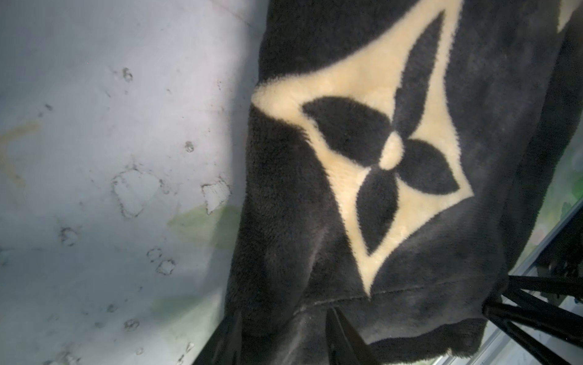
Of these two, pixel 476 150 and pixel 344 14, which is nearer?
pixel 344 14

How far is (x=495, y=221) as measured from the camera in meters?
0.164

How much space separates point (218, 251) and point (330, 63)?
0.099 meters

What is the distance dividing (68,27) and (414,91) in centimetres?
15.0

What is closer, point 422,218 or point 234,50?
point 234,50

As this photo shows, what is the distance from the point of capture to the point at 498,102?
5.19 inches

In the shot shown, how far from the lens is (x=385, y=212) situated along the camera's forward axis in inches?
4.75

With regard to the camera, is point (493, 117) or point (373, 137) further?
point (493, 117)

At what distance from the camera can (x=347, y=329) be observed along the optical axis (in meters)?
0.077

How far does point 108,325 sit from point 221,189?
0.080m

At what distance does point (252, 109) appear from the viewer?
0.086 meters

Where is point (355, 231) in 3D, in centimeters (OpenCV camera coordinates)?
(3.5, 2.5, 11.5)

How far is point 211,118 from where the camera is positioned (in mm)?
99

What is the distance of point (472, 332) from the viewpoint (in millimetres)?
187

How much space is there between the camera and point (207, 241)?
105mm

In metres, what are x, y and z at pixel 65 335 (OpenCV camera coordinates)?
(-0.102, 0.064, 0.089)

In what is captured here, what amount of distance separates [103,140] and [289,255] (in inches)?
3.65

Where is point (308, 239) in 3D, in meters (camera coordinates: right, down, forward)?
(0.008, 0.026, 0.098)

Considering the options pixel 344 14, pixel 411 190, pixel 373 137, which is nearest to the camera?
pixel 344 14

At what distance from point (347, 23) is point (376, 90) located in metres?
0.029

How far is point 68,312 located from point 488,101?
0.800 ft

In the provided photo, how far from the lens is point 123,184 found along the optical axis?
0.295 ft

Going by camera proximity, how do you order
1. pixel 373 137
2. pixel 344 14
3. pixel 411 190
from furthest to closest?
pixel 411 190 > pixel 373 137 > pixel 344 14
